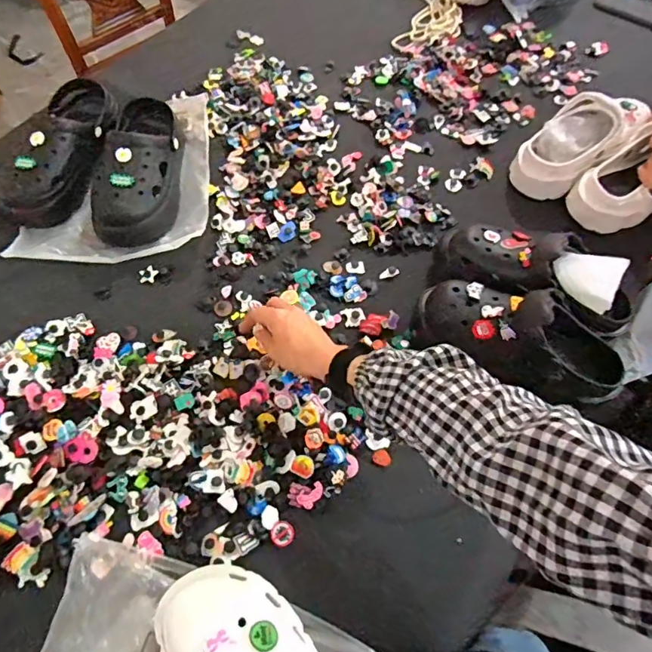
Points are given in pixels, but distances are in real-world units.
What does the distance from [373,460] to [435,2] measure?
0.958 metres

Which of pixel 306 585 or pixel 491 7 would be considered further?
pixel 491 7

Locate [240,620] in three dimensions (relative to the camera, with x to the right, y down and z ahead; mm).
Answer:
(-77, 260, 436)

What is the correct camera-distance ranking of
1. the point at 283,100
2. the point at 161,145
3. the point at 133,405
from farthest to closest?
the point at 283,100
the point at 161,145
the point at 133,405

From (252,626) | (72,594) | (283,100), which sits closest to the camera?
(252,626)

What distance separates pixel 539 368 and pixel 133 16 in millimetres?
1580

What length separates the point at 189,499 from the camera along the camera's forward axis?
1.782ft

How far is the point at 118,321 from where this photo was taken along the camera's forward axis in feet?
2.114

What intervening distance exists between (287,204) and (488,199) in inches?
12.88

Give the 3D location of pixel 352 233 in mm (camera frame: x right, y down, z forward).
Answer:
(38, -141, 737)

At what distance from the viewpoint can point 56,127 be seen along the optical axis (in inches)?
26.55

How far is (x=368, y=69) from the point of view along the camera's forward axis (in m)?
0.928

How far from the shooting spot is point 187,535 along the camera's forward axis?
20.64 inches

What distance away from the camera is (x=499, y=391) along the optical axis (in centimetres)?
36.5

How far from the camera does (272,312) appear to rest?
0.557m

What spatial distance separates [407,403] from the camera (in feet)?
1.366

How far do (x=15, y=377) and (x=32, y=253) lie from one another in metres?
0.194

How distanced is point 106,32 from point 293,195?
111.3 cm

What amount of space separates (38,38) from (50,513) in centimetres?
234.7

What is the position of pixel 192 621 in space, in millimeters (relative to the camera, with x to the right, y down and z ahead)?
(-119, 260, 433)

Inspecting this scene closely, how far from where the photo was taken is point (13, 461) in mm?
555

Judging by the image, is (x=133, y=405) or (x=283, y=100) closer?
(x=133, y=405)
